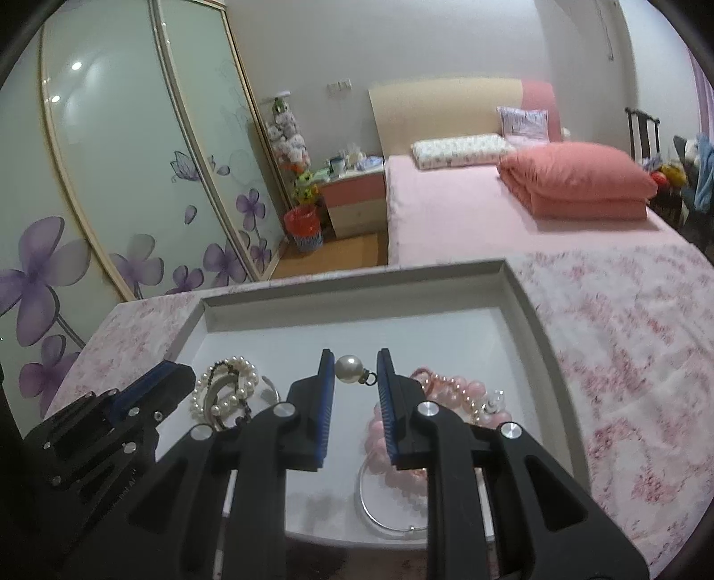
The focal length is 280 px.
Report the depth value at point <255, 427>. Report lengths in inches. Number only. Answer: 2.7
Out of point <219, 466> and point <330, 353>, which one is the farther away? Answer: point <330, 353>
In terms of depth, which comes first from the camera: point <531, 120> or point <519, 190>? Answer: point <519, 190>
